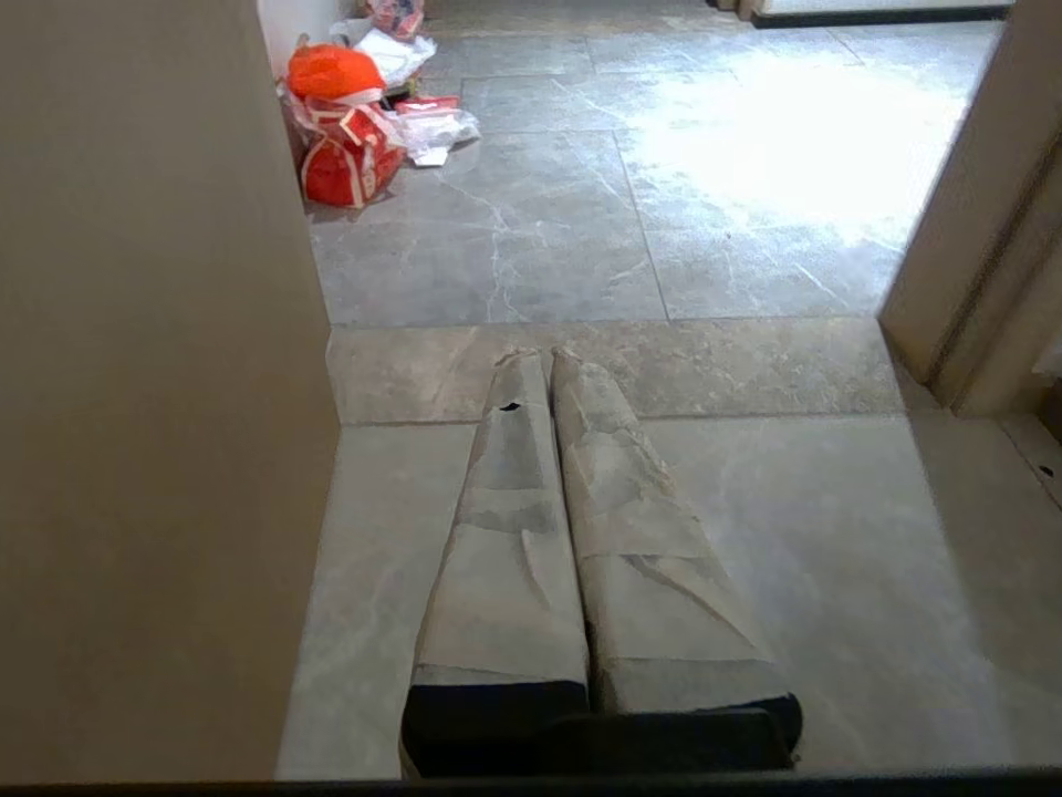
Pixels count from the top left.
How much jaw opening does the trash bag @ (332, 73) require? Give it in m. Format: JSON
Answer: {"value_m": 0.11}
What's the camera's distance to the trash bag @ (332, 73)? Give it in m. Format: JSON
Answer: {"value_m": 1.46}
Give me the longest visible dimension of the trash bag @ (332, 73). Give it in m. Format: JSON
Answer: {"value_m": 0.20}
